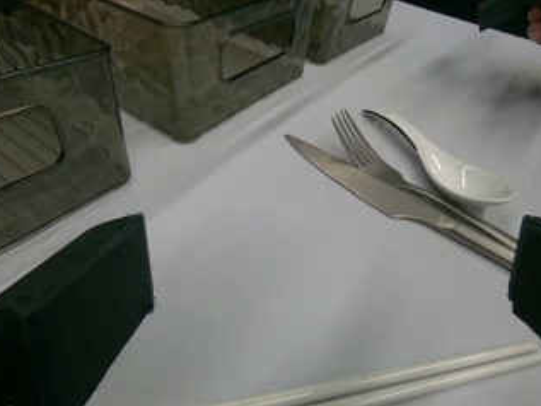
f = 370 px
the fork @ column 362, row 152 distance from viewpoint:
10 inches
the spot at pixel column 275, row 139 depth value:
10 inches
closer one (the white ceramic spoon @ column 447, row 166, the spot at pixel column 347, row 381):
the spot at pixel column 347, row 381
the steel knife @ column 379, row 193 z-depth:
9 inches
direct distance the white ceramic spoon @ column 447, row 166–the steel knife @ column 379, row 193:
2 inches
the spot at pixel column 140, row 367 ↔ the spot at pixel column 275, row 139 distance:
7 inches
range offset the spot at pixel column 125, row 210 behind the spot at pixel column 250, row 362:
2 inches
